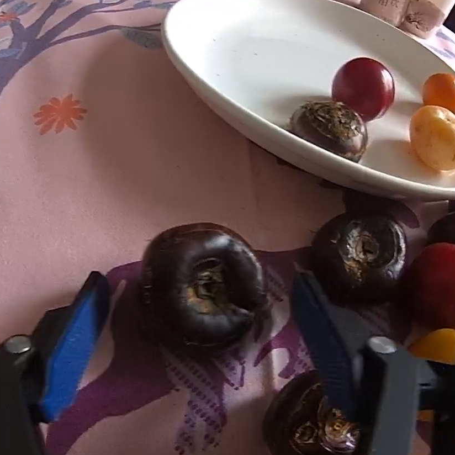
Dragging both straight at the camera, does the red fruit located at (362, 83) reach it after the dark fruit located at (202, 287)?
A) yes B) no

A)

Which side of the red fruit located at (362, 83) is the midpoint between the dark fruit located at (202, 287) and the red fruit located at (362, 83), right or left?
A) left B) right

A)

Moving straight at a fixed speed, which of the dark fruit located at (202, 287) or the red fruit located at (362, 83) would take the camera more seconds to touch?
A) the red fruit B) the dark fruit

A)

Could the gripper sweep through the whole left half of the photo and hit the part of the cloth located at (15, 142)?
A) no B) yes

B)

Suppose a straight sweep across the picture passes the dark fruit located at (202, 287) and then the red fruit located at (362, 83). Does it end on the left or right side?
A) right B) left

A)

